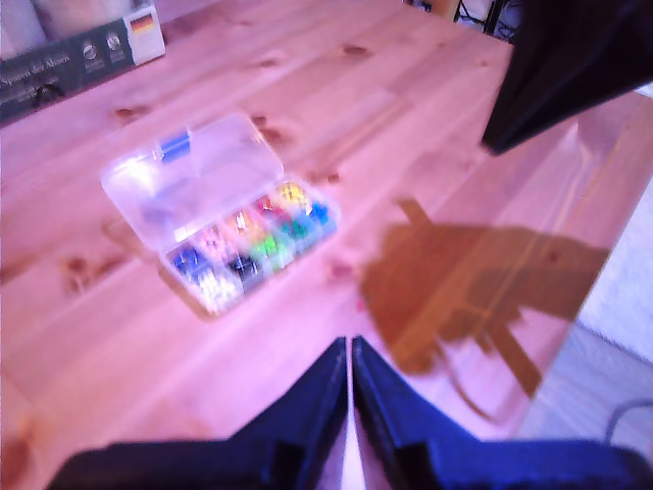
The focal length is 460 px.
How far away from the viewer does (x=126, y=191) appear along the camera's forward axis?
338mm

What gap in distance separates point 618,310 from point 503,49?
2.620 ft

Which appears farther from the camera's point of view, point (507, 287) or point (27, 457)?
point (507, 287)

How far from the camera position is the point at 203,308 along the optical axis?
0.312 metres

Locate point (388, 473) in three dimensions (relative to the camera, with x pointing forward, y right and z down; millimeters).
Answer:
(81, 9, 39)

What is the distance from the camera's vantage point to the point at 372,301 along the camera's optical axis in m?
0.326

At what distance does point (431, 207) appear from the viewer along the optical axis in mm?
390

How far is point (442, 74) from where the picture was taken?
0.530 m

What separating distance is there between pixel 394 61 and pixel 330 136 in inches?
6.45

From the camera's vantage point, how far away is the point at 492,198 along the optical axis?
40.2cm

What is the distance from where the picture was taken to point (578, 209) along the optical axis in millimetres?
401

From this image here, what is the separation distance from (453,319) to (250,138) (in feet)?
0.760

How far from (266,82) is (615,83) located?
1.222 feet

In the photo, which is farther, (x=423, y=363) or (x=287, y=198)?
(x=287, y=198)

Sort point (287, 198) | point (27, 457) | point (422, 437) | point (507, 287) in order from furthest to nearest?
point (287, 198)
point (507, 287)
point (27, 457)
point (422, 437)

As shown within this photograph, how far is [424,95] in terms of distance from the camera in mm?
499

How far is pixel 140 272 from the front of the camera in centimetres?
32.9

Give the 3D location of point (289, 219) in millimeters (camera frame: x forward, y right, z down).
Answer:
(353, -34, -23)

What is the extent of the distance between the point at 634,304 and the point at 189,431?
1165 millimetres

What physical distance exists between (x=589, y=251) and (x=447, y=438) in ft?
1.141

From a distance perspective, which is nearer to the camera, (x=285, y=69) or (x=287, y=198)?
(x=287, y=198)

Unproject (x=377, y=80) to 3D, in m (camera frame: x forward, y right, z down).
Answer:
(0.512, 0.048, -0.189)

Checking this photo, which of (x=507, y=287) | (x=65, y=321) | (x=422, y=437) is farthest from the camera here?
(x=507, y=287)
